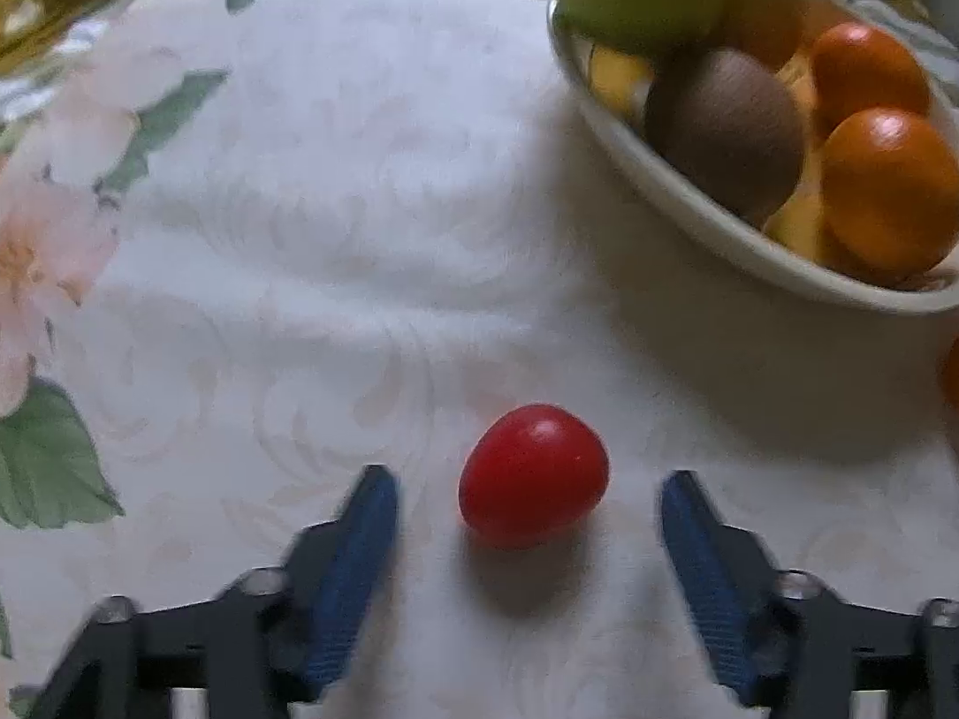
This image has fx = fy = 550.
Reading this photo left to right like a line of text, which comes first, the kiwi or the red tomato @ <533, 475>?
a: the kiwi
b: the red tomato
b

On a mirror-reversed display of this view, which side of the kiwi would the red tomato @ <533, 475> show up on, right or left?
a: right
b: left
a

If the wrist turned the camera toward the fruit bowl @ <792, 259>, would it be turning left or right?
a: left
b: right
b

Which half of a non-mirrored copy of this photo contains the part of the fruit bowl @ <792, 259>, right or left?
a: right
b: left
a

Scanning this photo from bottom to top, which do you reach first, the kiwi or the red tomato @ <533, 475>?
a: the red tomato
b: the kiwi
a

